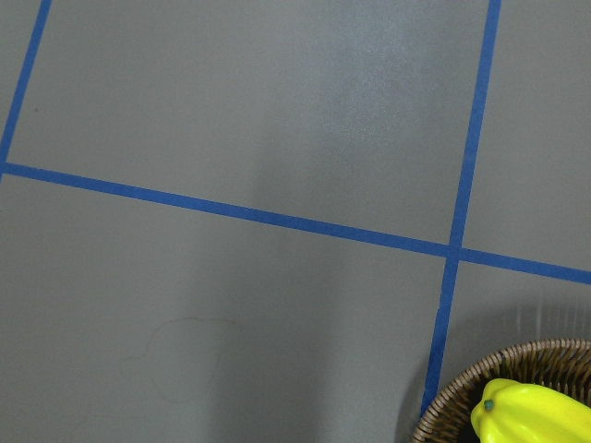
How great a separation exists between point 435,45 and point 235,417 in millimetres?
349

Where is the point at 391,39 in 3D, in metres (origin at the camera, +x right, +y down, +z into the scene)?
(0.081, -0.155, 0.364)

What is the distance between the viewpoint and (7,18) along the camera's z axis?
1.307 feet

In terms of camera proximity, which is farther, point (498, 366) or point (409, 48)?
point (409, 48)

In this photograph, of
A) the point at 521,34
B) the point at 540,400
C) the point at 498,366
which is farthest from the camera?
the point at 521,34

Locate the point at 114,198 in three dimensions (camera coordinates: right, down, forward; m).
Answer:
(-0.157, -0.018, 0.370)

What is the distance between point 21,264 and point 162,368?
15.6 centimetres

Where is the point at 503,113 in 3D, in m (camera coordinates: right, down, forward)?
(0.171, -0.087, 0.349)

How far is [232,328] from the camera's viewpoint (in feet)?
1.15

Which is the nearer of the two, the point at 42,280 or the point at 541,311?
the point at 541,311

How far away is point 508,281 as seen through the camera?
1.102 ft

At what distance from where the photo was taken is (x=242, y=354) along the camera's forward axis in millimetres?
347

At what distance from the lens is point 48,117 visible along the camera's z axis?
38.3 centimetres

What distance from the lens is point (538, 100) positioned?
348 millimetres

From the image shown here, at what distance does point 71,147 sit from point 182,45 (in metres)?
0.13

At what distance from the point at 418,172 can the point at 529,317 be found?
5.60 inches

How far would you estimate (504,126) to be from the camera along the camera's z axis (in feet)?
1.14

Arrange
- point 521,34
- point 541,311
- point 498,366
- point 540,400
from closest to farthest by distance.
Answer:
point 540,400 → point 498,366 → point 541,311 → point 521,34

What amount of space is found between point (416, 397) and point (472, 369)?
0.06 m

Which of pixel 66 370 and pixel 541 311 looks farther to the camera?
pixel 66 370

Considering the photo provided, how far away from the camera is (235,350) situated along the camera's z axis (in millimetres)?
348

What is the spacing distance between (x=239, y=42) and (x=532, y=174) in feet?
0.89

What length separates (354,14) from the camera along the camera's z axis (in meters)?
0.37
